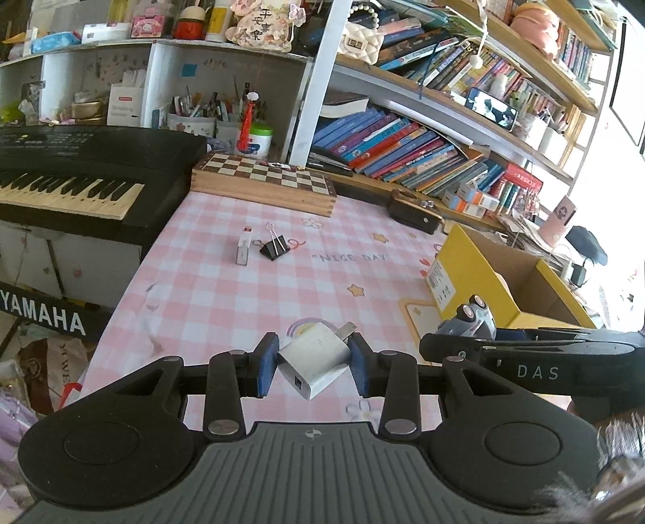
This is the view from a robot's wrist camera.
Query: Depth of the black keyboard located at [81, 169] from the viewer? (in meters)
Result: The depth is 0.456m.
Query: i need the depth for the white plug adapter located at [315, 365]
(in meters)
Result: Close to 0.130m.
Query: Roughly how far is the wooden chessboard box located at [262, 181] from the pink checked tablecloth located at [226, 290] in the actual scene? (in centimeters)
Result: ~27.3cm
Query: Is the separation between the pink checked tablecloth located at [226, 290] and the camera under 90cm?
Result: yes
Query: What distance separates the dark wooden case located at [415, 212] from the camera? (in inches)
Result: It's 26.5in away.
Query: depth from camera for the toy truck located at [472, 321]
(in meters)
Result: That's 0.180m.
